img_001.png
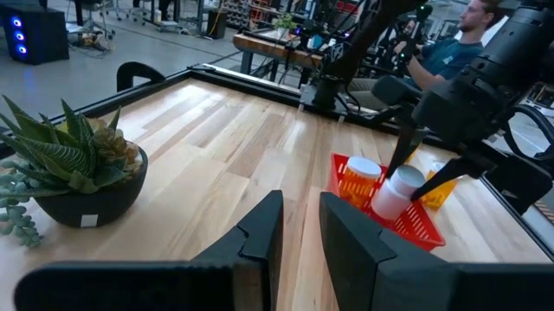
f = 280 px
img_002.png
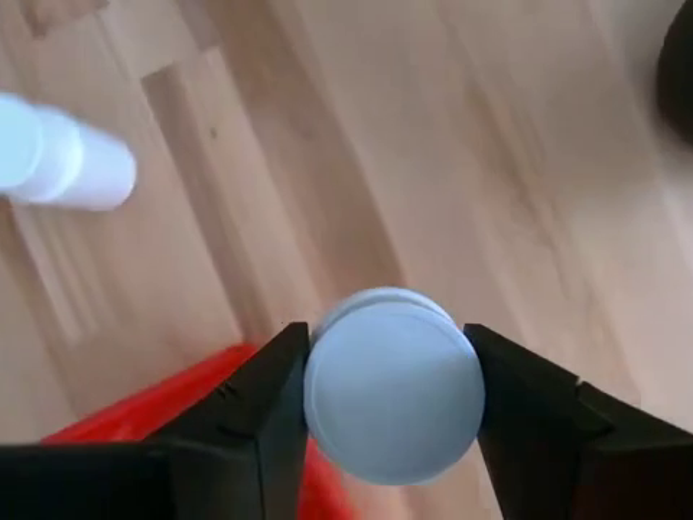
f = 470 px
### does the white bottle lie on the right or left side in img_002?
left

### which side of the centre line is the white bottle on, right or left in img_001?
right

